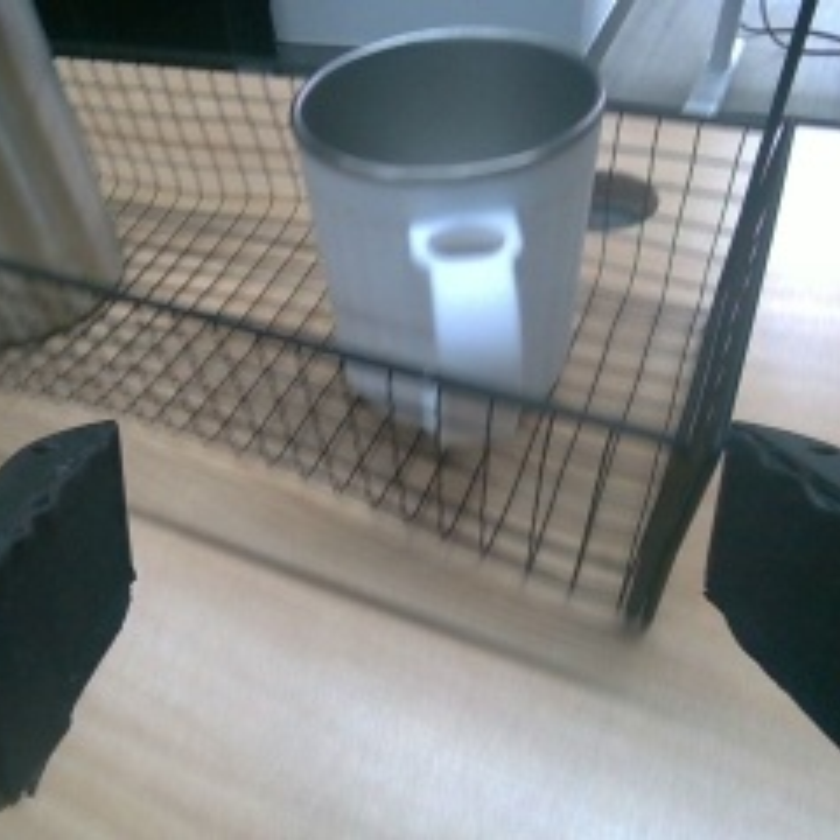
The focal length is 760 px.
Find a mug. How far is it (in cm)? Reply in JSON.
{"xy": [453, 194], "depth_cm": 19.0}
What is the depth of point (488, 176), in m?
0.187
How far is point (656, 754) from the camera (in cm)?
18.7
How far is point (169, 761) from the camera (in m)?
0.199
